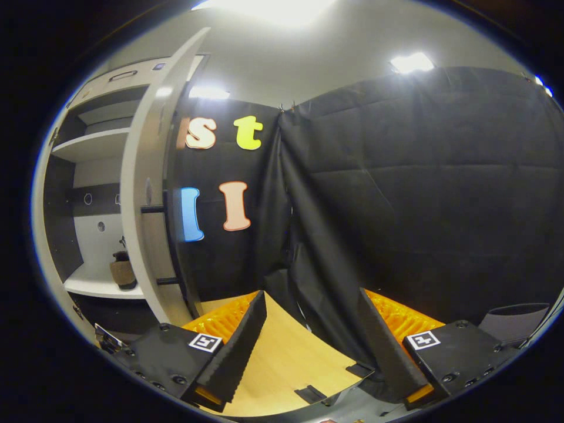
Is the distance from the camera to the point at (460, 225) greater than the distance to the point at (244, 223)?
nope
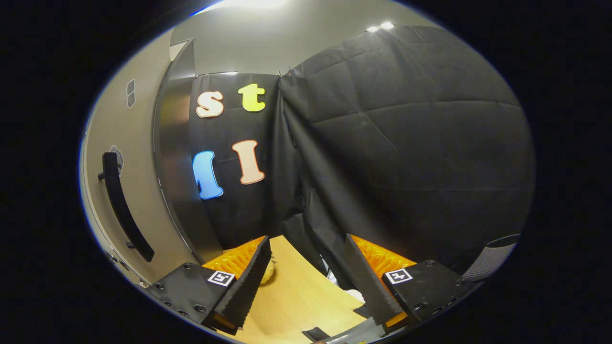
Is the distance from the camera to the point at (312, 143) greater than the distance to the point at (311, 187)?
nope
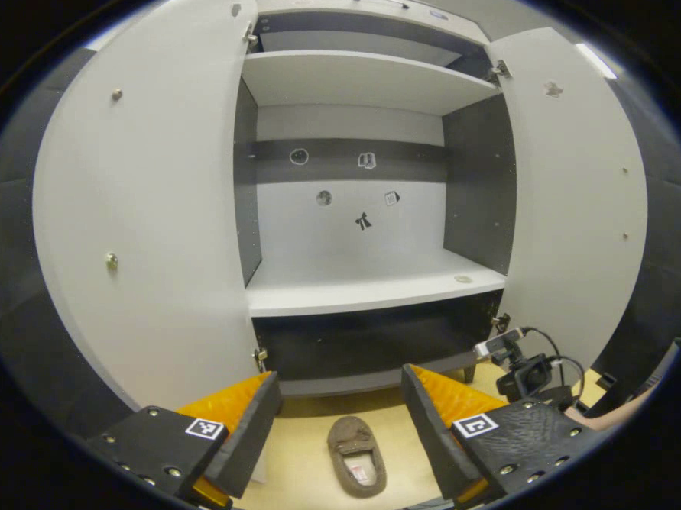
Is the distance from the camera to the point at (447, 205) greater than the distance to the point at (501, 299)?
yep
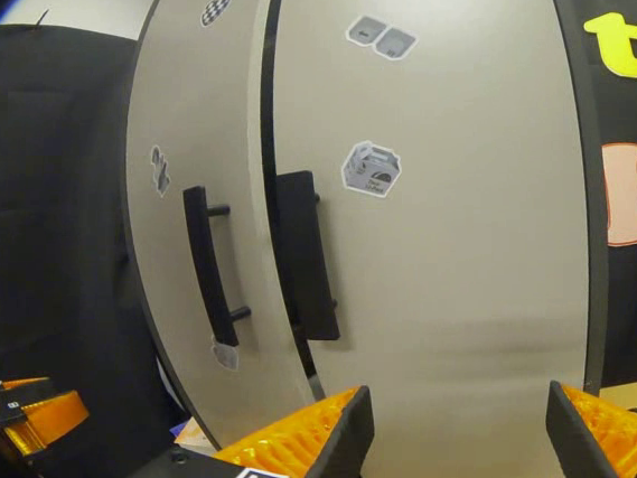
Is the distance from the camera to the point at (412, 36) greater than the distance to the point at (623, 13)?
nope
